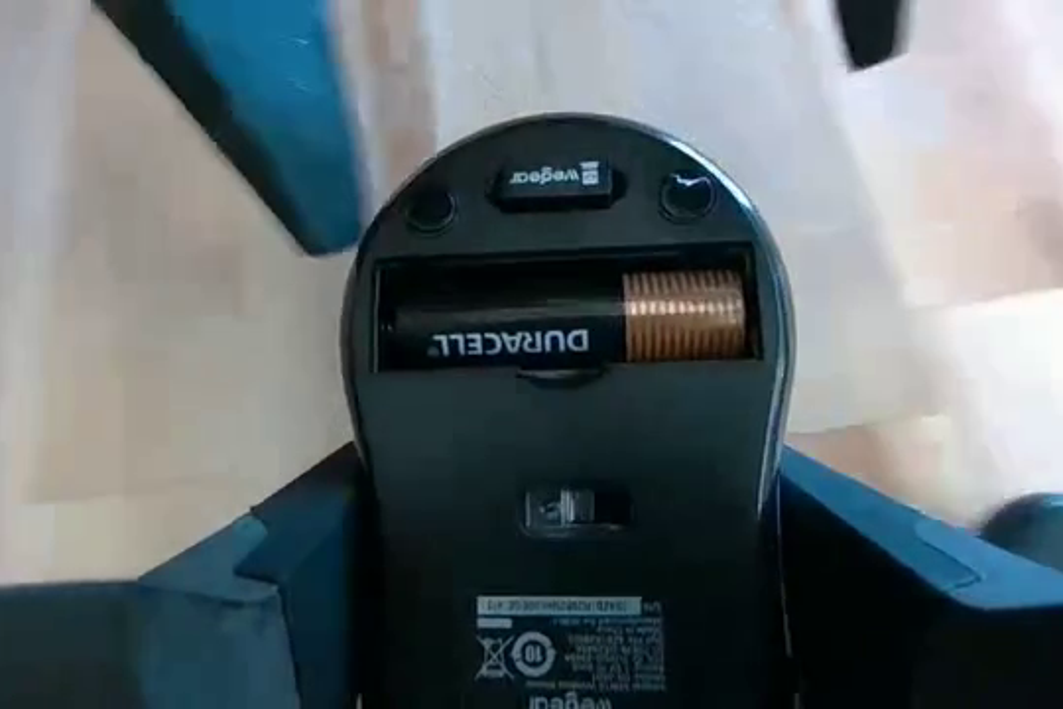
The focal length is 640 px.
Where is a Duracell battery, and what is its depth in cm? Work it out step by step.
Position in the image: (540, 318)
Opposite edges: (382, 319), (744, 316)
Size in pixels = sqrt((744 - 382)^2 + (319 - 316)^2) = 362 px
Physical size ≈ 5.0 cm
Depth = focal length * physical size / size in pixels = 640 * 5.0 / 362 = 8.8 cm
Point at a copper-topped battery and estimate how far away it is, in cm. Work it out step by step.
Position in the image: (684, 304)
Opposite edges: (624, 317), (744, 313)
Size in pixels = sqrt((744 - 624)^2 + (317 - 313)^2) = 120 px
Physical size ≈ 1.6 cm
Depth = focal length * physical size / size in pixels = 640 * 1.6 / 120 = 8.5 cm
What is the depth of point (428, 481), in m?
0.09
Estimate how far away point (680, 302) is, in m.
0.09
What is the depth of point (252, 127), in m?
0.08
